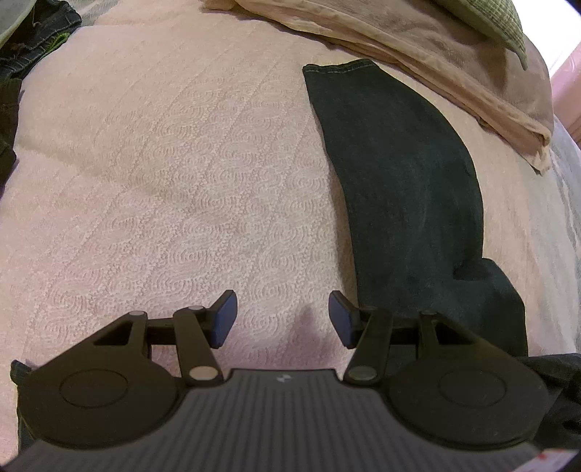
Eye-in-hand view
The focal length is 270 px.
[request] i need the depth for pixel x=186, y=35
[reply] Depth: 11.0 inches.
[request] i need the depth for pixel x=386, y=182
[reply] Depth: 9.1 inches.
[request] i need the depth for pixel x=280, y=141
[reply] Depth: 9.4 inches.
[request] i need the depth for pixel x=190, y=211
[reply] Depth: 7.9 inches.
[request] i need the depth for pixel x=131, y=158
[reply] Depth: 8.1 inches.
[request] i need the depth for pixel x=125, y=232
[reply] Depth: 7.2 inches.
